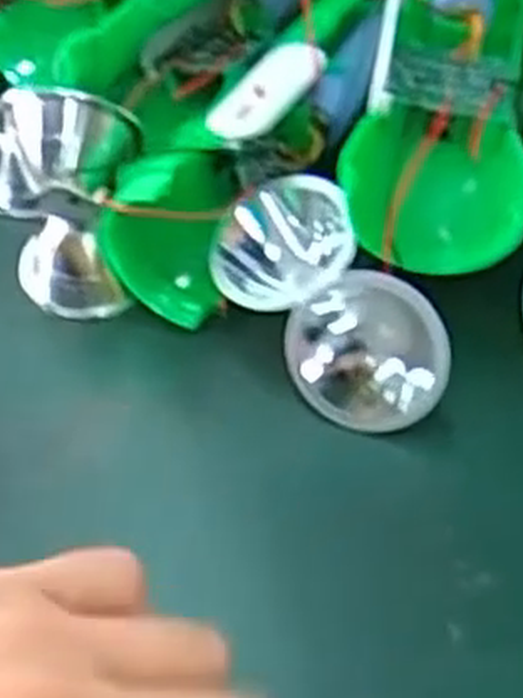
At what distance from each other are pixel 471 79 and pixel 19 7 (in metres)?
0.147

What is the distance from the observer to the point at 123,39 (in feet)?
1.155

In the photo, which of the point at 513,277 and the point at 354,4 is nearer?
the point at 513,277

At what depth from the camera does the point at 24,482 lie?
12.46 inches

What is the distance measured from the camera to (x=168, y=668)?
0.734 feet

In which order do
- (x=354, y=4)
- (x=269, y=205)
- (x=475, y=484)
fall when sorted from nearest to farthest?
(x=475, y=484) < (x=269, y=205) < (x=354, y=4)

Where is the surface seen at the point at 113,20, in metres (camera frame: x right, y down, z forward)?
(-0.045, -0.100, 0.345)

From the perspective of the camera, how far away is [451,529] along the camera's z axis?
29.0cm

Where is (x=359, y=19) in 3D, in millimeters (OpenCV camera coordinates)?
(32, -107, 371)

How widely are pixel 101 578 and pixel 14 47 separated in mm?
197

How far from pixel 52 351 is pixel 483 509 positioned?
5.36 inches

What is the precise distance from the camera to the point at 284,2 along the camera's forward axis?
380mm

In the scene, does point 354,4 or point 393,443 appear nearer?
point 393,443

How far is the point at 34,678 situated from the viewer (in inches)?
7.98

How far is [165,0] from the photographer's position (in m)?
0.358

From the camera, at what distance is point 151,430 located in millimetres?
320

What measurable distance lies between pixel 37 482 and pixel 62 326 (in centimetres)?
5.2

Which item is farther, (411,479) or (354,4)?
(354,4)

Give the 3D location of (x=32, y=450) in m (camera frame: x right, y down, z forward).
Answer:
(-0.067, 0.030, 0.321)

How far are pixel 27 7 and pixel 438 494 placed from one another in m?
0.203

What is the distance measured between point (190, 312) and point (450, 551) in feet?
0.356

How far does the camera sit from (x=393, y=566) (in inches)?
11.20

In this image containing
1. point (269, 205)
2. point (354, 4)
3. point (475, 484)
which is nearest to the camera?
point (475, 484)
